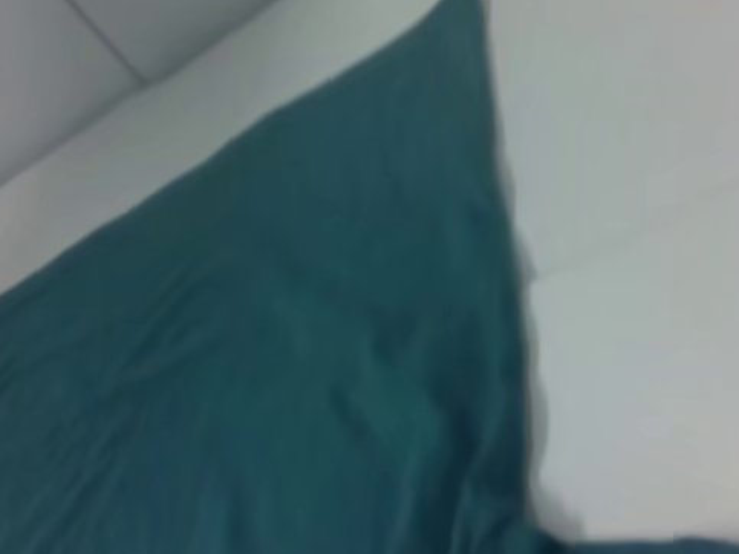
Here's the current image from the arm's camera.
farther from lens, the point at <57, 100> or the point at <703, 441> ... the point at <57, 100>
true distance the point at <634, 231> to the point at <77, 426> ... 33.4cm
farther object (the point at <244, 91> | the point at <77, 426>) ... the point at <244, 91>
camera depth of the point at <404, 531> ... 31.2cm
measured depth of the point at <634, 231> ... 35.9cm
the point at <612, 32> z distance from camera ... 47.3cm
